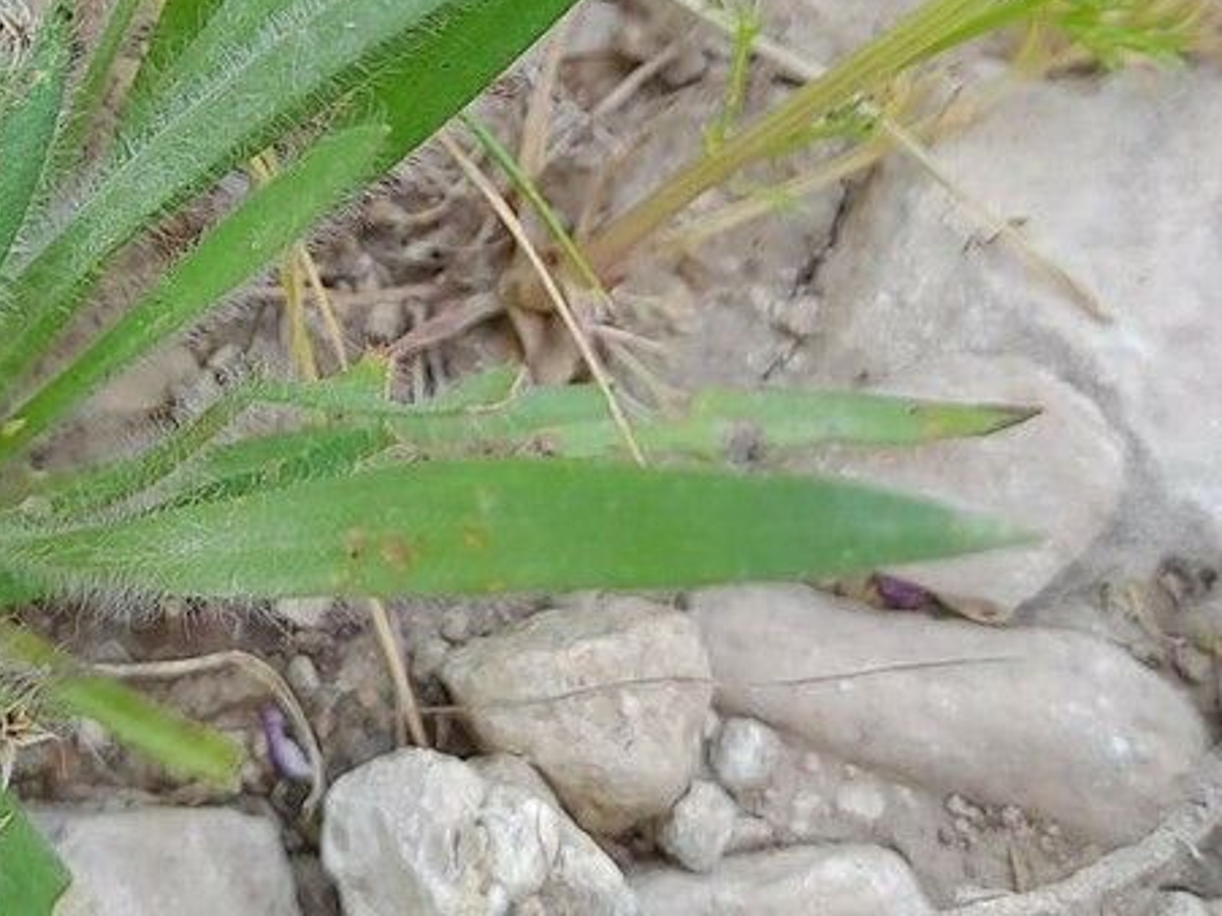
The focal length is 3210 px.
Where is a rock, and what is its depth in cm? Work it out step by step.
Location: (960, 703)
Edges: (700, 627), (1188, 768)
Span in the image = sqrt((1188 - 700)^2 + (768 - 627)^2) = 508 px
Real span ≈ 3.8 cm
Distance from the camera = focal length * real span / span in the image = 3210 * 3.8 / 508 = 24.0 cm
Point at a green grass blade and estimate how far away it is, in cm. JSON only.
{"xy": [491, 532], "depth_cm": 19.9}
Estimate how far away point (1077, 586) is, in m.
0.251
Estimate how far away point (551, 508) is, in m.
0.196
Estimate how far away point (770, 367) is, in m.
0.266
